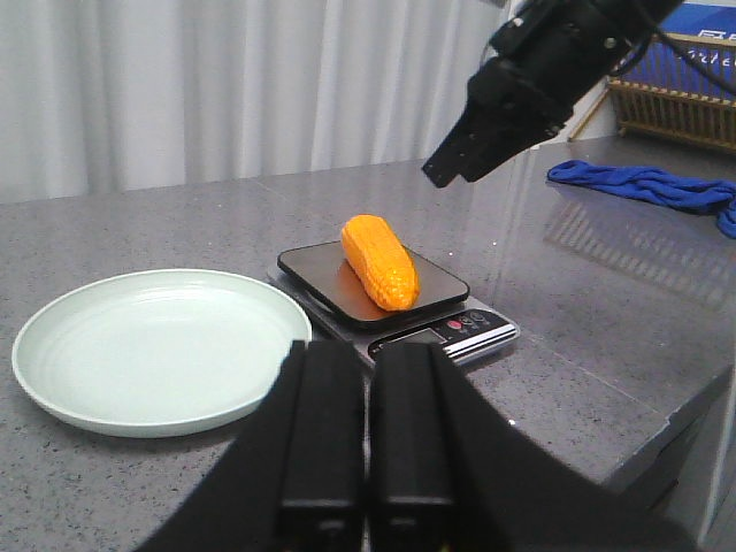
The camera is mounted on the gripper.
1. quick one: x, y, z of the corn from the camera in cm? axes x right, y down, z forward.
(0.9, 0.7, 46.1)
